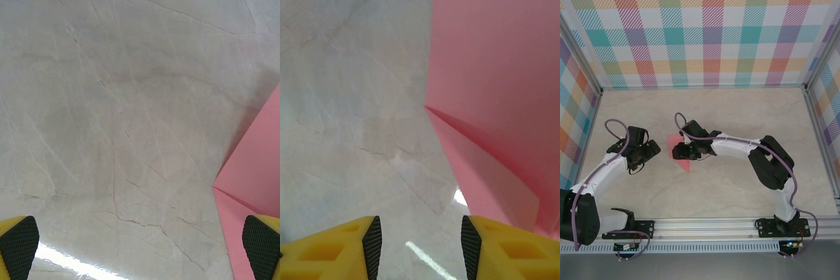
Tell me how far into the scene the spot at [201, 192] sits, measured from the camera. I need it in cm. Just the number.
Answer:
18.7
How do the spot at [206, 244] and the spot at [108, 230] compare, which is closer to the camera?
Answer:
spot at [108, 230]
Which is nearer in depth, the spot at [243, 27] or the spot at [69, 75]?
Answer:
spot at [69, 75]
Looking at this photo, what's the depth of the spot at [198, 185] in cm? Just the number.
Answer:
18.5
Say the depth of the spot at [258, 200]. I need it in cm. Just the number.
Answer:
20.2
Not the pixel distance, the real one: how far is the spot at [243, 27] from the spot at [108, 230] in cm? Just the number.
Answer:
19.3
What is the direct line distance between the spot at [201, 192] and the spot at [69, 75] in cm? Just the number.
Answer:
13.4
